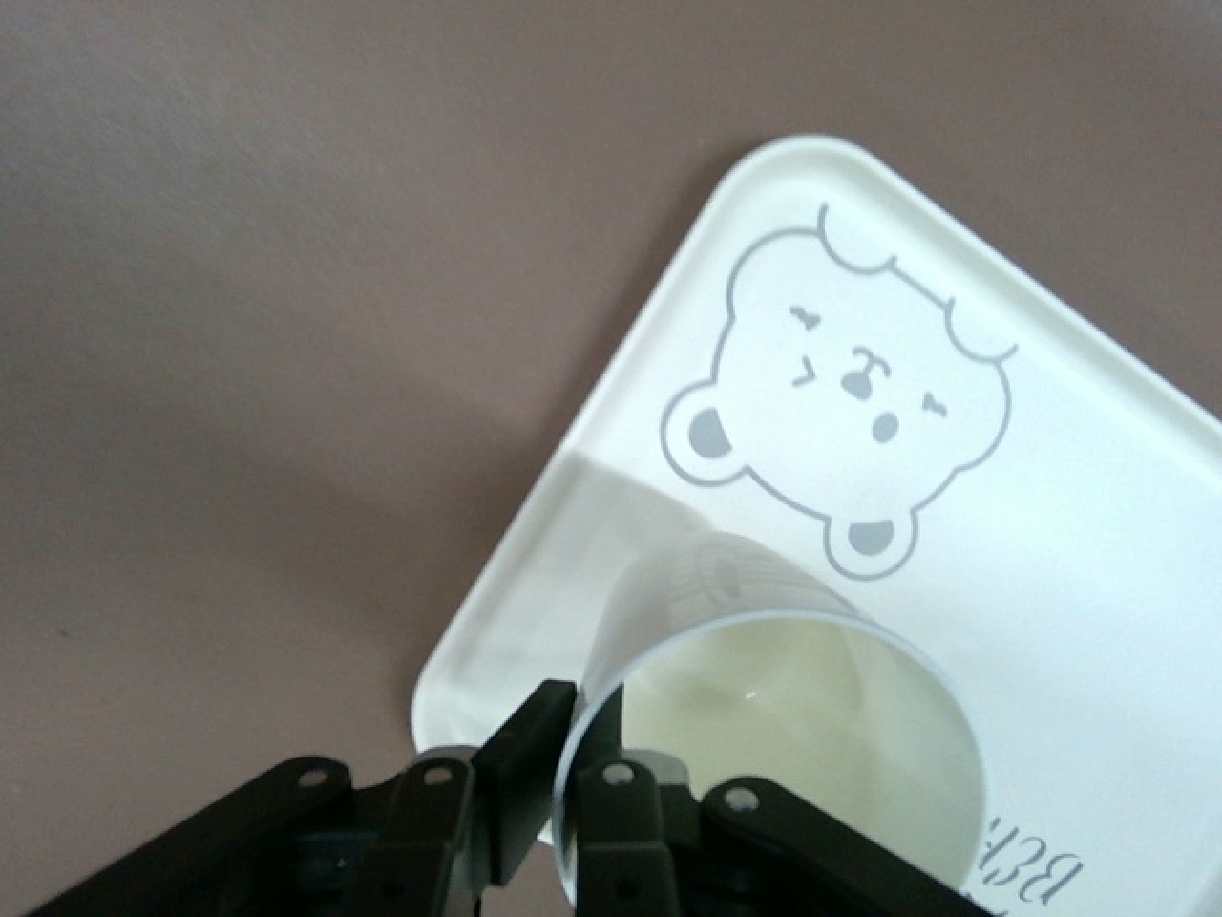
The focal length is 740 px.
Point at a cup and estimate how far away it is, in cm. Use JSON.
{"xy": [749, 669], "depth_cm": 21.3}
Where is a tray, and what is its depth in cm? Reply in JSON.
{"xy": [842, 386], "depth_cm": 22.1}
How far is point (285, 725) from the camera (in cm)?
22.0
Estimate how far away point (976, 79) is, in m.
0.217
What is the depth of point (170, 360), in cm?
20.1
